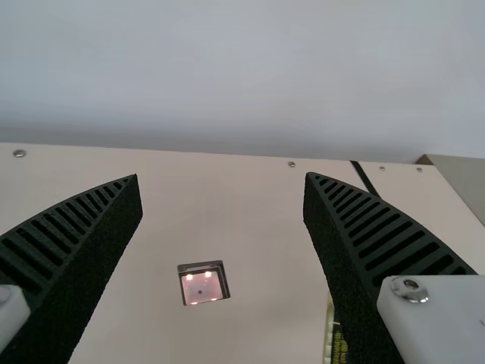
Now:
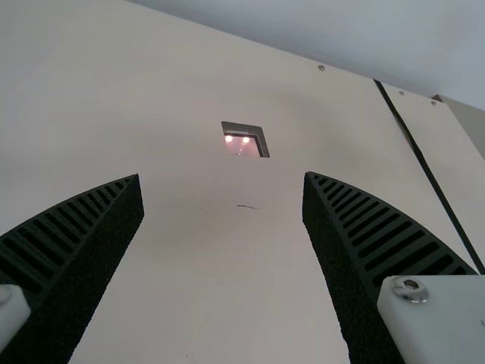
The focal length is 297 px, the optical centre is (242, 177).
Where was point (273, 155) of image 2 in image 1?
[235, 295]
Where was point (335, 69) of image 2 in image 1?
[306, 160]
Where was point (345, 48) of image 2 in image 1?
[316, 135]
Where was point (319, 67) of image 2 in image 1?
[289, 163]
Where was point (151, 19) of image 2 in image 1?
[109, 161]
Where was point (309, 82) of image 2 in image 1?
[277, 185]
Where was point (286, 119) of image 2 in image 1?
[250, 240]
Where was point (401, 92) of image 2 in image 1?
[381, 167]
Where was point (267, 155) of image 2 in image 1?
[228, 295]
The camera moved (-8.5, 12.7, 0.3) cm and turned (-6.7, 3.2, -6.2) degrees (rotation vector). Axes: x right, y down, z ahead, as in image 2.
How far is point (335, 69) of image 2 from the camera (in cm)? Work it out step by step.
Match in image 1: (306, 160)
Lens distortion: small
With the camera's turn undone = (306, 160) rotated by (6.7, -3.2, 6.2) degrees = (293, 131)
Shift in y = 131 - 69 = 62 px
Pixels from centre = 131 - 177 = -46 px
Depth = (focal length · move down - pixels from centre · move ahead) / shift = (297 · 12.7 - (-46) · 0.3) / 62 = (3771.9 - (-13.8)) / 62 = 3785.7 / 62 = 61.1 cm
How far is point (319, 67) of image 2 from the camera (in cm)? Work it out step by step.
Match in image 1: (289, 163)
Lens distortion: small
With the camera's turn undone = (289, 163) rotated by (6.7, -3.2, 6.2) degrees = (276, 132)
Shift in y = 132 - 67 = 65 px
Pixels from centre = 132 - 177 = -45 px
Depth = (focal length · move down - pixels from centre · move ahead) / shift = (297 · 12.7 - (-45) · 0.3) / 65 = (3771.9 - (-13.5)) / 65 = 3785.4 / 65 = 58.2 cm
